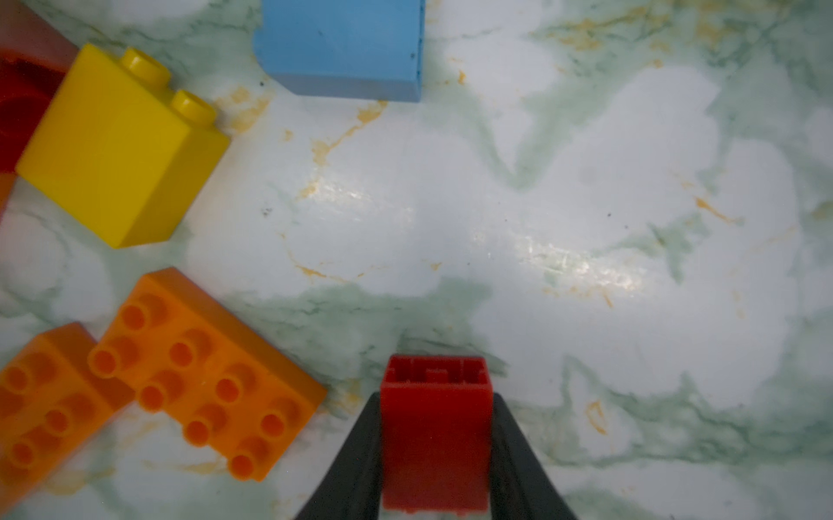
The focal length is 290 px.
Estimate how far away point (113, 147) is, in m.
0.074
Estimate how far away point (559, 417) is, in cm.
9.7
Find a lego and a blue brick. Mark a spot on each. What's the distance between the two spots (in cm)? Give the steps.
Lego: pixel (201, 369), depth ≈ 8.6 cm
Blue brick: pixel (334, 47), depth ≈ 6.9 cm
Gap in the image plane ≈ 9.1 cm
Depth gap = 8.6 - 6.9 = 1.7 cm
Distance = sqrt(gap in the image plane^2 + depth gap^2) = sqrt(9.1^2 + 1.7^2) = 9.3 cm
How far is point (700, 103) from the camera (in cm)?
8.4
